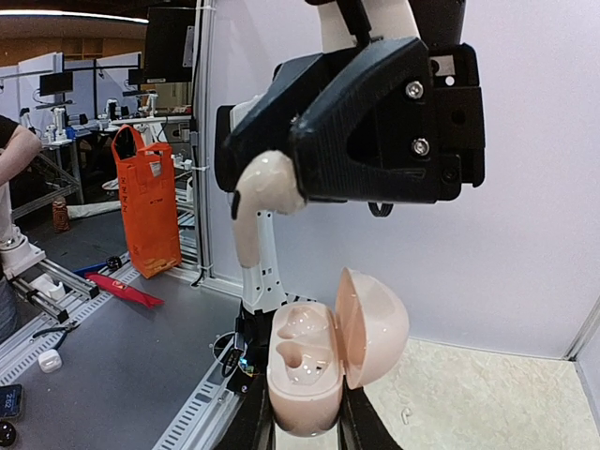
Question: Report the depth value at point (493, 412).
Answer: Roughly 18.3 inches.

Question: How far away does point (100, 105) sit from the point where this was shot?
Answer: Roughly 138.0 inches.

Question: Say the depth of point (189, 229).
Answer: Roughly 41.4 inches.

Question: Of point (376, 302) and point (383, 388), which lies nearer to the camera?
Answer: Point (376, 302).

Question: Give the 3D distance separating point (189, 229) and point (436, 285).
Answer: Roughly 31.3 inches.

